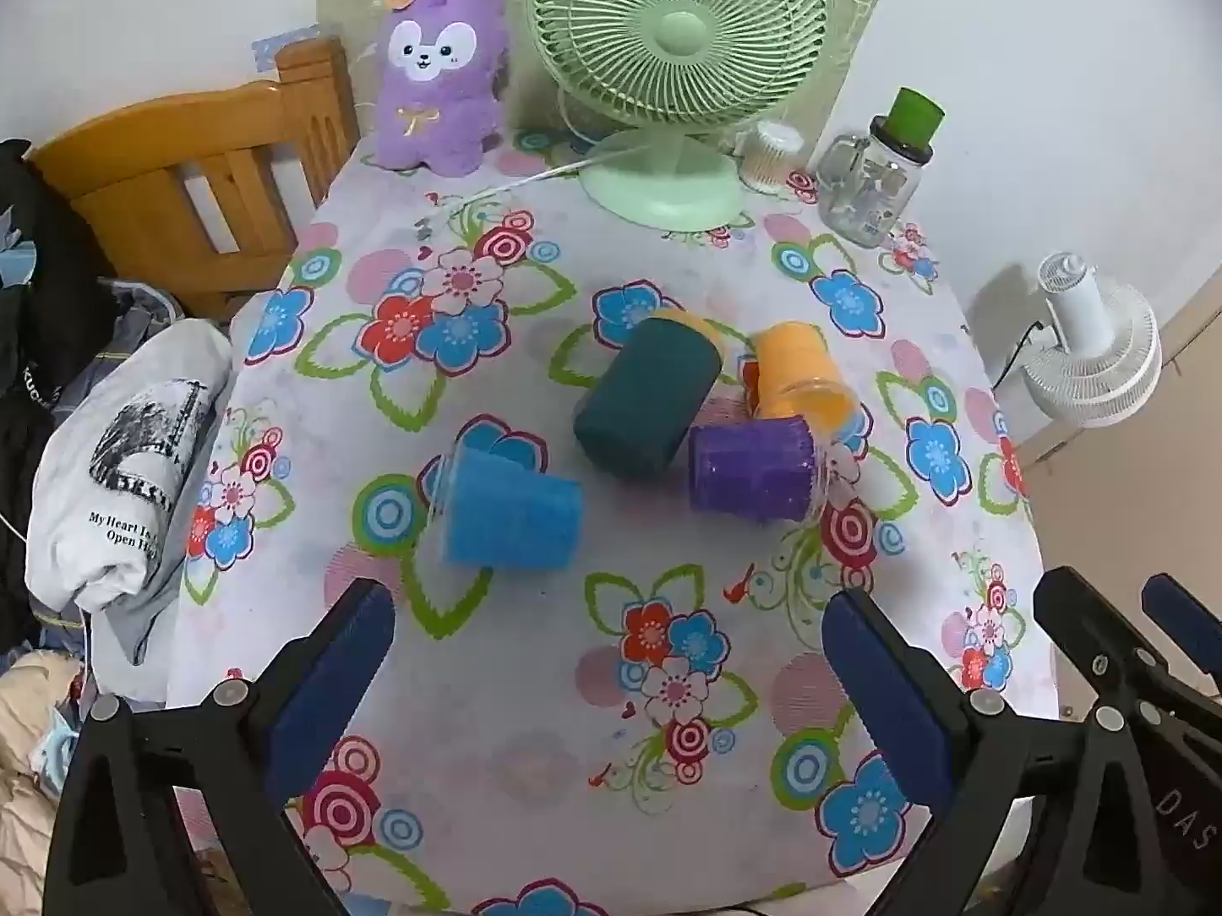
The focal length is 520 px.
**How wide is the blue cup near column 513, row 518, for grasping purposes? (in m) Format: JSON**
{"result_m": 0.077}

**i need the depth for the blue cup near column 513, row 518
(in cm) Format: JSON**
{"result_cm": 26.4}

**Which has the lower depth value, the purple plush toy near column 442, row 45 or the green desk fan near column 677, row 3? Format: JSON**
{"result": "green desk fan"}

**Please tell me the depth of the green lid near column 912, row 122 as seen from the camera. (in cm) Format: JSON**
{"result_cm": 37.5}

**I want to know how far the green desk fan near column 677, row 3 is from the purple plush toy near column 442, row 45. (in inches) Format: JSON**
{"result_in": 9.9}

